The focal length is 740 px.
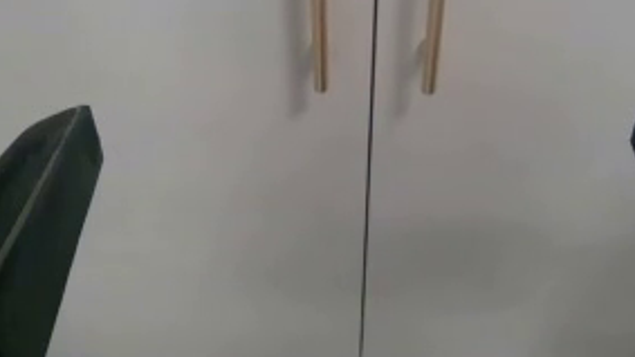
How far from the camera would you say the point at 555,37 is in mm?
514

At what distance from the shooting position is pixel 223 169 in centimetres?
62.6

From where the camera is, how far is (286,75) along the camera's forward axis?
21.63 inches

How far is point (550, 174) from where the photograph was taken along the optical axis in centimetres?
61.5

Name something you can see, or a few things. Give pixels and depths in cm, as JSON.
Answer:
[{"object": "cabinet doors", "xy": [162, 84], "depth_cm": 56.0}]

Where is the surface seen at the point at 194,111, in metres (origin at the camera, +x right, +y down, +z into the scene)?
(-0.099, -0.054, 0.580)

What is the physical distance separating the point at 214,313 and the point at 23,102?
0.317 m

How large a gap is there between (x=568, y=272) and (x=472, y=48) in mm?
298

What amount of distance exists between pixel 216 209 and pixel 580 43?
340 millimetres

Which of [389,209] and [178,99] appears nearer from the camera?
[178,99]

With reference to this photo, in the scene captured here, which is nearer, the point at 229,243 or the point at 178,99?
the point at 178,99

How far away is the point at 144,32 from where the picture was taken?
52.5cm

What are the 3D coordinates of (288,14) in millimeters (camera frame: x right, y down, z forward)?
(-21, -115, 509)

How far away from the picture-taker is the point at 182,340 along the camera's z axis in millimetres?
827

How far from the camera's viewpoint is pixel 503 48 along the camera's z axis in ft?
1.715

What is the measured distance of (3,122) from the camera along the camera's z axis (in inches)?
23.48

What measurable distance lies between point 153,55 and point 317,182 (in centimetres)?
18.1

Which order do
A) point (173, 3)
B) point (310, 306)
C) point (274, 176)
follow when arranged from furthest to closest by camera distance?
point (310, 306) → point (274, 176) → point (173, 3)
